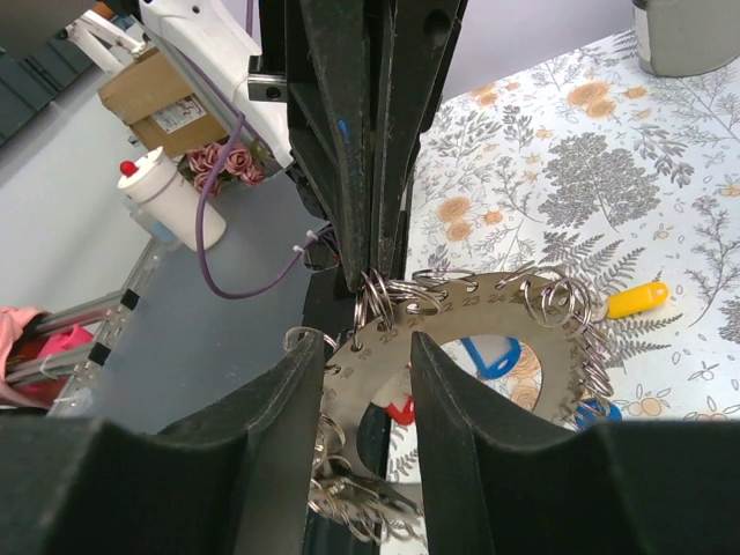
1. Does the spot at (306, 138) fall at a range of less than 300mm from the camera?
Yep.
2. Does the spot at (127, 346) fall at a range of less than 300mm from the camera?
Nope.
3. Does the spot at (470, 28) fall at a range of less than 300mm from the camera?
Nope.
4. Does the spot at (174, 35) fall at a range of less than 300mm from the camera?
Nope.
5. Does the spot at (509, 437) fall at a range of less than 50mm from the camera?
Nope.
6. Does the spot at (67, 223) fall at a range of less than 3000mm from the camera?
Yep.
